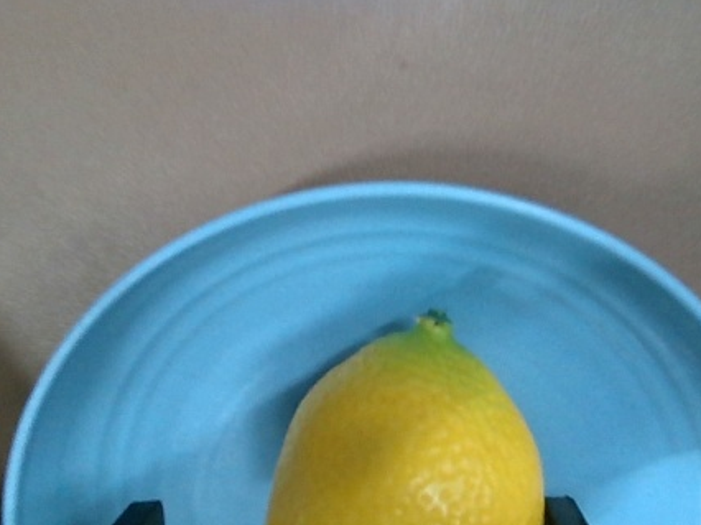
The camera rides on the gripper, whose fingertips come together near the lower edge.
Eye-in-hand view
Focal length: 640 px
Input: For the blue plate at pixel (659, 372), give the up-or-down offset from the gripper's boresight in the wrist image. Report lengths in cm. A rough figure will do.
Output: Just 4 cm up.
Input: Sideways distance, fingertips to the blue plate? Report lengths in cm. A rough figure will do.
Output: Something like 8 cm to the right.
Input: side-to-side offset of the lemon from fingertips
Report lengths in cm. A rough figure will do.
Output: My estimate is 1 cm to the right.
Input: In the picture from the camera on the wrist, what's the up/down difference between the lemon and the gripper's direction line? Report lengths in cm. A rough figure will do.
Output: Target offset 2 cm up.
